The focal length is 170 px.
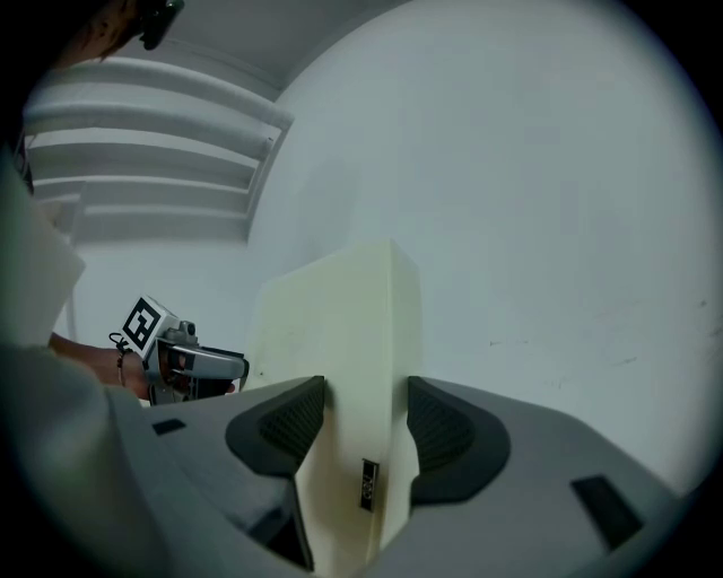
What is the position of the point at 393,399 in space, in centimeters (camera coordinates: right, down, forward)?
(1.6, 5.7, 8.2)

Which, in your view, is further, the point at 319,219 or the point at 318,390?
the point at 319,219

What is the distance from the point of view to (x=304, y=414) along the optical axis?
2.87 inches

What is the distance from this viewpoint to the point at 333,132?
42.1 cm

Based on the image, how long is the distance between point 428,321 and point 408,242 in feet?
0.53

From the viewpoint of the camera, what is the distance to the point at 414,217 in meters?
0.32

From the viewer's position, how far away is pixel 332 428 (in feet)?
0.30

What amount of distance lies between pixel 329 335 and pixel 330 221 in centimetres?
41.2

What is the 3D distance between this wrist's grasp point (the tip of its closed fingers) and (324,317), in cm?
4.1

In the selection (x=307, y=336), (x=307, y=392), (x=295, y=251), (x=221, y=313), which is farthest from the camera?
(x=221, y=313)

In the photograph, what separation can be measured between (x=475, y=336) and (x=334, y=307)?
0.28m

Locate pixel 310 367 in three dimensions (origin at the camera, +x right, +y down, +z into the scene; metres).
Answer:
(-0.038, 0.054, 0.111)

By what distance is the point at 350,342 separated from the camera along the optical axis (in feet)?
0.34

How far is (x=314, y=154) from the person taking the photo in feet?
1.56

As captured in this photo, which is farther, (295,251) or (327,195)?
(295,251)

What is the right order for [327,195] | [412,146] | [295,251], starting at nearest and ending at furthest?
[412,146]
[327,195]
[295,251]

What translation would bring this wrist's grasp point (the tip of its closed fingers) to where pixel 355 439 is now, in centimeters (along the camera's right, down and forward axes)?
(0.2, 3.5, -2.4)

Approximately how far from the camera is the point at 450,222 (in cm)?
28.1

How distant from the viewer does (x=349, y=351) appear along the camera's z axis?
0.330 feet

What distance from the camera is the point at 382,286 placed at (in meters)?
0.10

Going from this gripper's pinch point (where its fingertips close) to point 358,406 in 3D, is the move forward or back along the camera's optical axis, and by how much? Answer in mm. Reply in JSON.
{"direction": "back", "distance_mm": 19}

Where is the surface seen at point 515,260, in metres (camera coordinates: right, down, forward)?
(0.248, -0.051, 0.225)

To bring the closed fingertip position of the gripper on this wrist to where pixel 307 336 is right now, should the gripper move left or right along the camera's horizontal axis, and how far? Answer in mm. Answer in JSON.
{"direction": "left", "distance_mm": 34}

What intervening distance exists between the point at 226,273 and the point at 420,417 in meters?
1.02

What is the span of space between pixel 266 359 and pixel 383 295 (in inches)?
4.95

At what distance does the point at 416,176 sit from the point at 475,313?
0.29m

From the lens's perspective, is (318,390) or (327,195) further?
(327,195)
